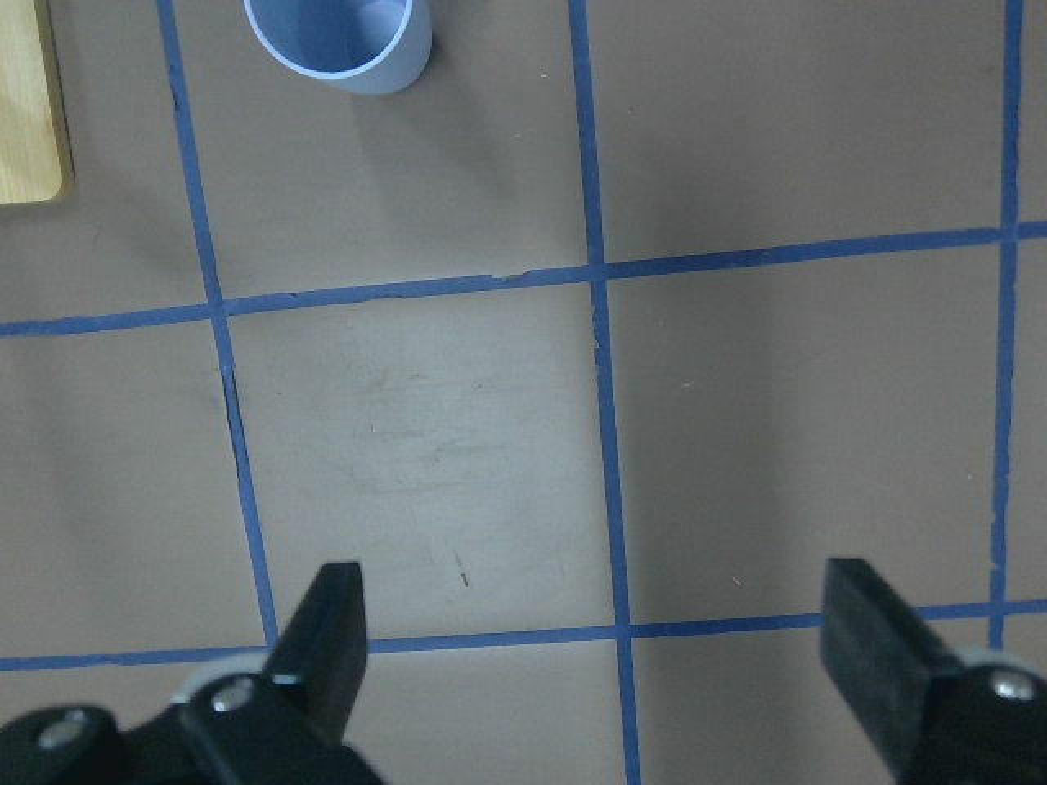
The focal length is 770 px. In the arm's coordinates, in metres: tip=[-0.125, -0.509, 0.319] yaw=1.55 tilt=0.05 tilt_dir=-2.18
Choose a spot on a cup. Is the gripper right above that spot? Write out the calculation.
Cup: at (362, 40)
Spot straight below the gripper: (587, 361)
Offset right in the picture ~ -0.128 m
Offset up in the picture ~ 0.187 m
Picture right, in the arm's axes = (cos(yaw), sin(yaw)) = (cos(1.55), sin(1.55)) = (0.021, 1.000)
Picture up, in the arm's axes = (-sin(yaw), cos(yaw)) = (-1.000, 0.021)
Move = offset right * picture right + offset up * picture up = -0.128 * (0.021, 1.000) + 0.187 * (-1.000, 0.021) = (-0.190, -0.124) m
Target = tip + move = (-0.125, -0.509) + (-0.190, -0.124) = (-0.315, -0.633) m
Distance to move = sqrt((-0.190)**2 + (-0.124)**2) = 0.227 m
Lined up (within 0.02 m)? 0.227 >= 0.02, so no
